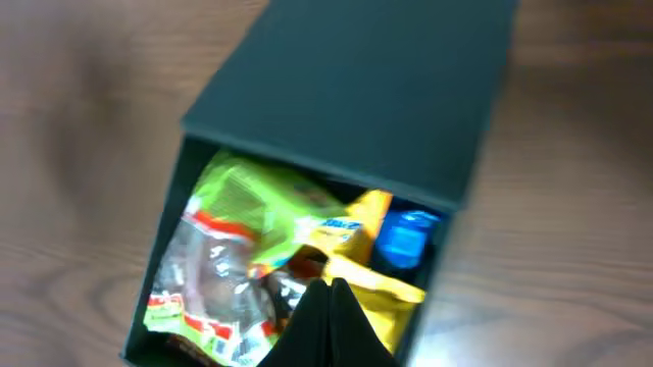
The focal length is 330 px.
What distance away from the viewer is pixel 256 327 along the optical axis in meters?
0.200

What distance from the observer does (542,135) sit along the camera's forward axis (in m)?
0.237

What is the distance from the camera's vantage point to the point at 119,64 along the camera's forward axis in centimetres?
37.1

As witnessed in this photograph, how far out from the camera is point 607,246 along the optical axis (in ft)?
0.727

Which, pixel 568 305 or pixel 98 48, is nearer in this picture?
pixel 568 305

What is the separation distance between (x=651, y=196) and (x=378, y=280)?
0.619 ft

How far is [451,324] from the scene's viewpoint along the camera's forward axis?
0.249 metres

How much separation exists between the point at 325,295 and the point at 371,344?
0.068ft

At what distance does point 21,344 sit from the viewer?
15.47 inches

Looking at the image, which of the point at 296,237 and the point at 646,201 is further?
the point at 646,201

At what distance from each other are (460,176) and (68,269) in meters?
0.429

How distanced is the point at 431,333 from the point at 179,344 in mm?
203

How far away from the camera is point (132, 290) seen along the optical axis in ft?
1.134

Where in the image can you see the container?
(337, 92)

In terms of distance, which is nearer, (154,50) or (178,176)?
(178,176)

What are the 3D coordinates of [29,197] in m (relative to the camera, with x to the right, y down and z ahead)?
(-0.364, 0.019, 0.405)

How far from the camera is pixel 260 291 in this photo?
8.18 inches

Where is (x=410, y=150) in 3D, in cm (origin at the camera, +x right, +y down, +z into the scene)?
(5.2, -1.9, 19.8)
